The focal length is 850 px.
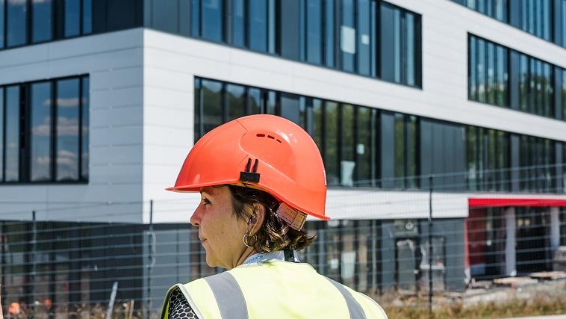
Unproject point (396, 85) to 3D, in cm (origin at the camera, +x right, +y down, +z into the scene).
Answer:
(328, -217, 2570)

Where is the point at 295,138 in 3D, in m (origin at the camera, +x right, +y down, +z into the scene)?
(0.03, -0.06, 2.33)

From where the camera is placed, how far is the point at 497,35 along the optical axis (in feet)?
103

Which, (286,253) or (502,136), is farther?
(502,136)

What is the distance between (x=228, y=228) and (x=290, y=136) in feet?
0.99

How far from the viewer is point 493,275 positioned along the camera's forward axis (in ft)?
102

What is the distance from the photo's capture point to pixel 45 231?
60.0ft

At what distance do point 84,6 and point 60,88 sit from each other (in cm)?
189

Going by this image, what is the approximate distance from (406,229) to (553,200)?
36.9ft

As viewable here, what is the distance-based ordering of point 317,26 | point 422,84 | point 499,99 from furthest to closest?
point 499,99, point 422,84, point 317,26

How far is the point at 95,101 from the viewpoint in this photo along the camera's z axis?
17657 mm

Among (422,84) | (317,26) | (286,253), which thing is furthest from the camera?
(422,84)

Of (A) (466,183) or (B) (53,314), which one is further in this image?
(A) (466,183)

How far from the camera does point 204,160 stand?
2272 mm

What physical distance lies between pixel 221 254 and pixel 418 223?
77.9 feet

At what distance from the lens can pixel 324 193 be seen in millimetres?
2433

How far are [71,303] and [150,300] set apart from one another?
186cm

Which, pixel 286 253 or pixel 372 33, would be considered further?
pixel 372 33

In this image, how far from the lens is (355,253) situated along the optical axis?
2299cm

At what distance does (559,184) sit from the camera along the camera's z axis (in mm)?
35798

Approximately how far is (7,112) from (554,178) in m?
23.6

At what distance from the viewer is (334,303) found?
7.15ft

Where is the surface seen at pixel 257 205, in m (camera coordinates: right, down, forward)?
(-0.07, 0.12, 2.26)
